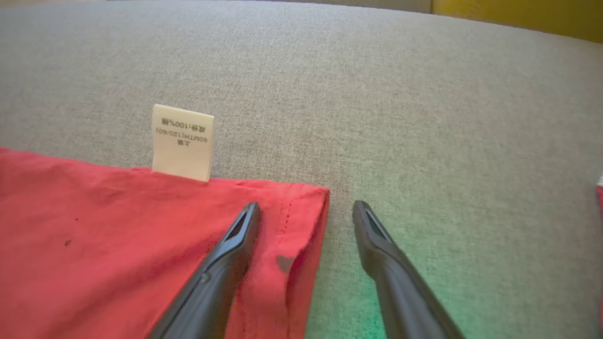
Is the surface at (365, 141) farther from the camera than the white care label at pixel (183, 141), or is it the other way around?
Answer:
The surface at (365, 141)
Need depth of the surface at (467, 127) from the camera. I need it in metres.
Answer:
0.142 m
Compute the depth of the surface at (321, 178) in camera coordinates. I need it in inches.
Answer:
4.9 in
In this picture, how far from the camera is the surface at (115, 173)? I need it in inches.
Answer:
4.7 in
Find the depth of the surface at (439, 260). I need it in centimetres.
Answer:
10.5 cm
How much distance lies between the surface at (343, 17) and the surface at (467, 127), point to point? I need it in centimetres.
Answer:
13.5 cm
